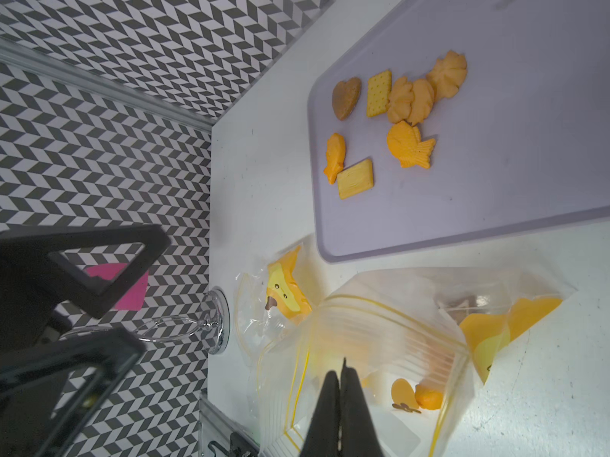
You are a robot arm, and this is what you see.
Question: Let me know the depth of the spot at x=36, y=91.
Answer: It's roughly 54.7 cm from the lens.

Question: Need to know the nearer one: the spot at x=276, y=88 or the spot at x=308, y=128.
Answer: The spot at x=308, y=128 is closer to the camera.

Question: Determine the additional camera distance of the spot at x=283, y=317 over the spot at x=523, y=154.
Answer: It's 19.2 cm deeper.

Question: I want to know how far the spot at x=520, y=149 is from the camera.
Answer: The spot at x=520, y=149 sits about 20.8 cm away.

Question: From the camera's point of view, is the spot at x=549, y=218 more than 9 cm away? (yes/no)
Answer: Yes.

